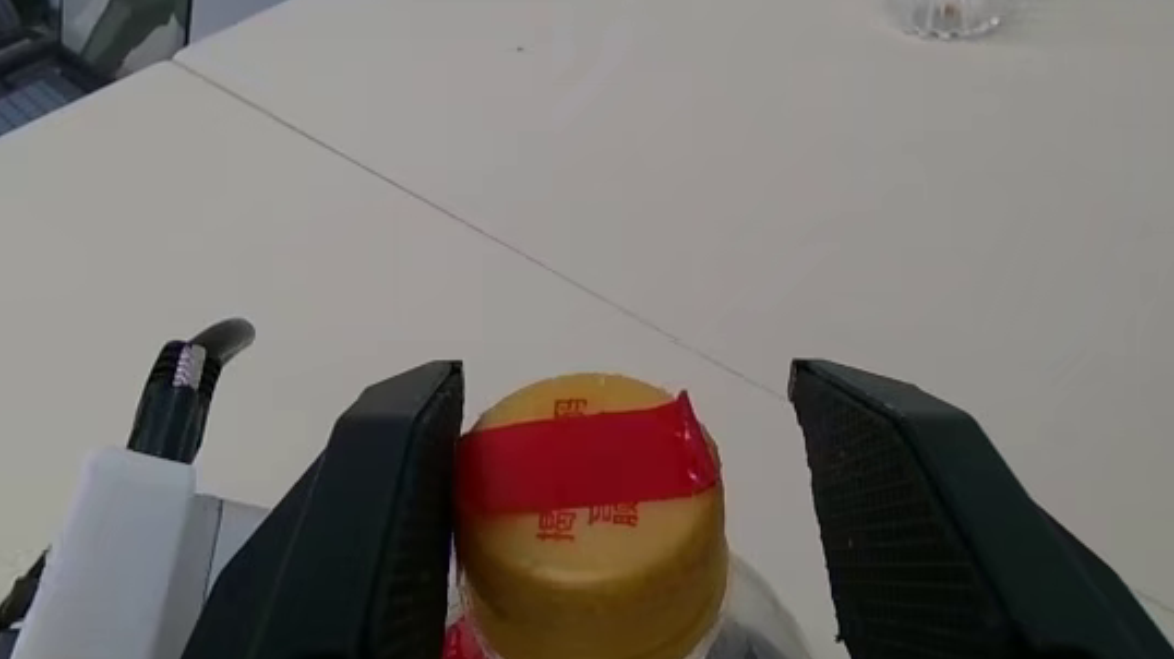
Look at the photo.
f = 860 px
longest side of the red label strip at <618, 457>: 2.6 cm.
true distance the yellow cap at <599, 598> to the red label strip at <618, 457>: 1.5 cm.
